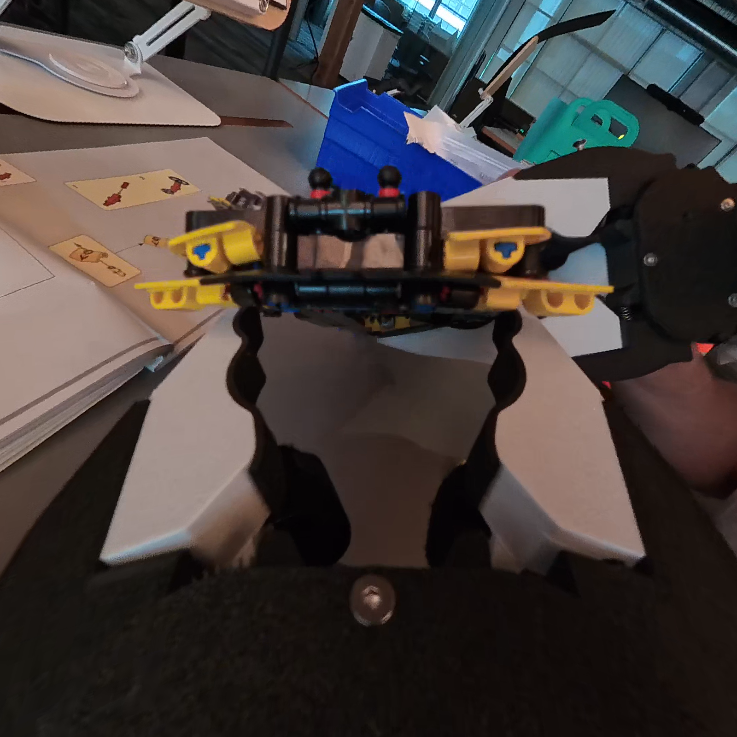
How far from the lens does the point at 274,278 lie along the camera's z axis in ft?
0.293

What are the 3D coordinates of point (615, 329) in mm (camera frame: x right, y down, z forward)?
(104, -17, 152)

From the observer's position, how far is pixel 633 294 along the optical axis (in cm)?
15.1

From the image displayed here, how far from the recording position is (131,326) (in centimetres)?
19.7

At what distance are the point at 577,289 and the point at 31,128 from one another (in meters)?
0.408

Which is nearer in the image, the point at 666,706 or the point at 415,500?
the point at 666,706

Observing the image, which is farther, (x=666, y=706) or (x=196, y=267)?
(x=196, y=267)

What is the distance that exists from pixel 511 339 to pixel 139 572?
98 mm

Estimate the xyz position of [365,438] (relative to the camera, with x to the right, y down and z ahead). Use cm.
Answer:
(-0.1, 4.4, 24.4)

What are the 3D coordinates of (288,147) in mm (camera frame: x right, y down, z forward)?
(-111, -309, 496)

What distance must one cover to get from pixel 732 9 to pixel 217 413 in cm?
672.9

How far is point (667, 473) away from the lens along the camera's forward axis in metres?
0.072

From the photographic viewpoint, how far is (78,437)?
0.566ft

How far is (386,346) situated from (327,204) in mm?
232

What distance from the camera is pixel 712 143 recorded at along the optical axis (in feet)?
15.210

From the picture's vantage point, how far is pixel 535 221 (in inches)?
3.19

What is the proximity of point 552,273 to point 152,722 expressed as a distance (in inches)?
7.46

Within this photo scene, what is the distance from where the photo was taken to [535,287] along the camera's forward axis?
89mm

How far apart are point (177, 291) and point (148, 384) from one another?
0.120m

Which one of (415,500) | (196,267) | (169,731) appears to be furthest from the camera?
(415,500)

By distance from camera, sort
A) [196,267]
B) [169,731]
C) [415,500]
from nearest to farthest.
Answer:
[169,731] → [196,267] → [415,500]

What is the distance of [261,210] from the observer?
0.093 meters
